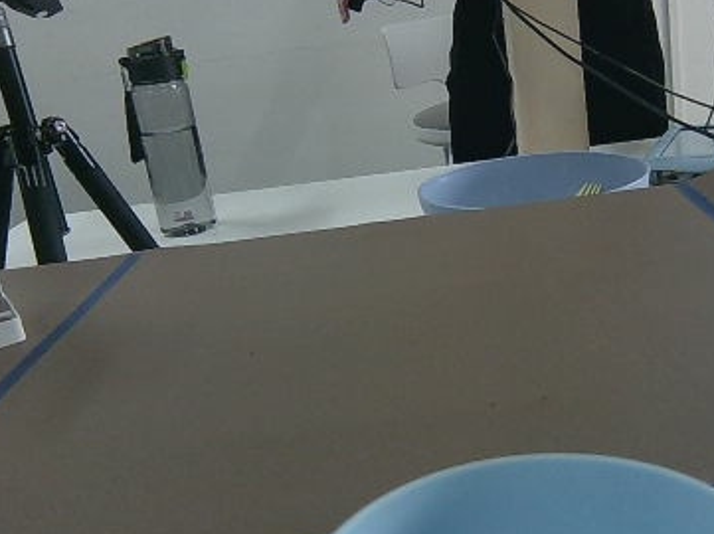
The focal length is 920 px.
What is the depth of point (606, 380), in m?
0.39
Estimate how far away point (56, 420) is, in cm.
41.3
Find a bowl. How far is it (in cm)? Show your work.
Location: (521, 178)
Endpoints: (421, 193), (648, 163)
Apparent span = sqrt((648 - 421)**2 + (193 - 163)**2) = 229 px
Real span ~ 19.6 cm
Distance = focal length * real span / apparent span = 920 * 19.6 / 229 = 78.7 cm
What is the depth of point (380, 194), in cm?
121.7
